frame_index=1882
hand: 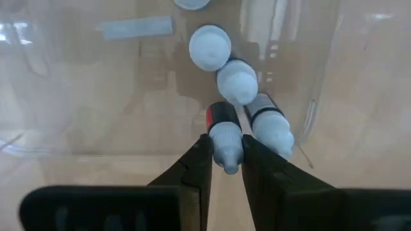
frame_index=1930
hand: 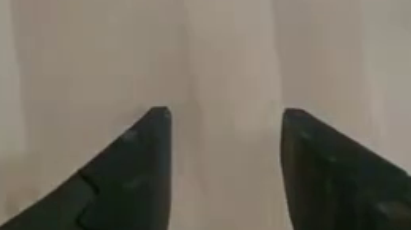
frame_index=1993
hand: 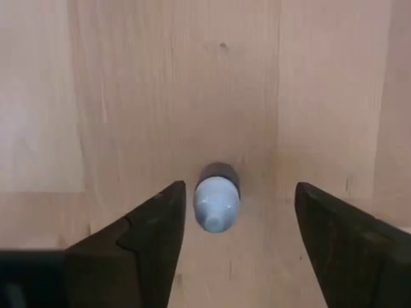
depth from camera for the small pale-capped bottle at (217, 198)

93 millimetres.

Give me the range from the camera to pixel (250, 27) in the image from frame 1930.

269 millimetres.

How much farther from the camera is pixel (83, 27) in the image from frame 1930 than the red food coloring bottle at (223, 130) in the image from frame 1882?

167 millimetres.

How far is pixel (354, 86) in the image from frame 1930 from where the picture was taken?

275 millimetres.

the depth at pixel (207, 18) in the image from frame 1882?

108 millimetres.

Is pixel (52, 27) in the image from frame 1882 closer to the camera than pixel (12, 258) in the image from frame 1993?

No.

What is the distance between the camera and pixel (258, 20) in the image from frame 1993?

113 millimetres.

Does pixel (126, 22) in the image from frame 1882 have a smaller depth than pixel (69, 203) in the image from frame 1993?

Yes.

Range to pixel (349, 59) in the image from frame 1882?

115 millimetres.

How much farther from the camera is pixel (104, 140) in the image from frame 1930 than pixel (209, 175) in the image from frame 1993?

161 millimetres.

